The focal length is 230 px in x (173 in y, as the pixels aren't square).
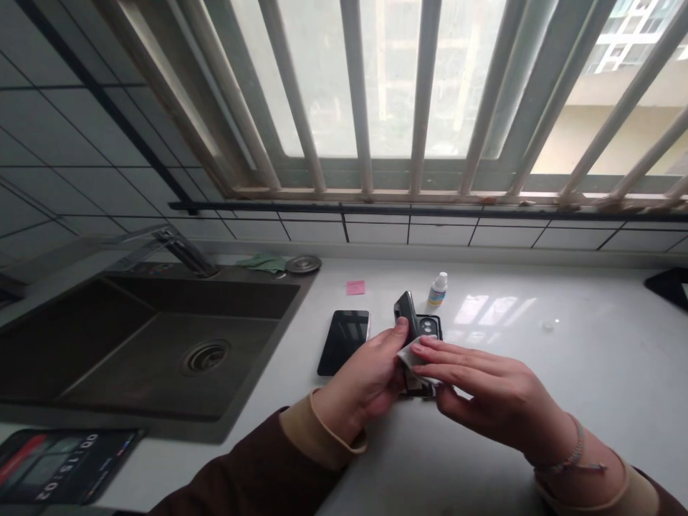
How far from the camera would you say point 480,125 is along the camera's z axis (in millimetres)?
338

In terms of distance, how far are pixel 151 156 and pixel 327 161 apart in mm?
333

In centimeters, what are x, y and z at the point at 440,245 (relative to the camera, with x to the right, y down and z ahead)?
(24.0, -4.2, 53.2)

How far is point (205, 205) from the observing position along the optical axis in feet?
1.949

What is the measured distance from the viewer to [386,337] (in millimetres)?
290

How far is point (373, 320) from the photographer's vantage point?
1.410 feet

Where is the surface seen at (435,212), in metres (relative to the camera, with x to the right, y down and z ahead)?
(0.203, -0.134, 0.476)

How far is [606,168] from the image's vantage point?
945 millimetres

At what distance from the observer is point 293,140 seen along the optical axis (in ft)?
17.343

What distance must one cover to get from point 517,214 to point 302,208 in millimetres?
466

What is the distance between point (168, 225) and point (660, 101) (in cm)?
194.4

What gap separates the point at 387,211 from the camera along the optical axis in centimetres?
49.7

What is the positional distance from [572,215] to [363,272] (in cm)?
48.1

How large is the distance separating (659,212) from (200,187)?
93.6cm

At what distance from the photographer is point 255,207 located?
1.866ft

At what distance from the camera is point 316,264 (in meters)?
0.616

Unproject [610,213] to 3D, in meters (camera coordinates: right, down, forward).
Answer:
(0.538, -0.122, 0.370)
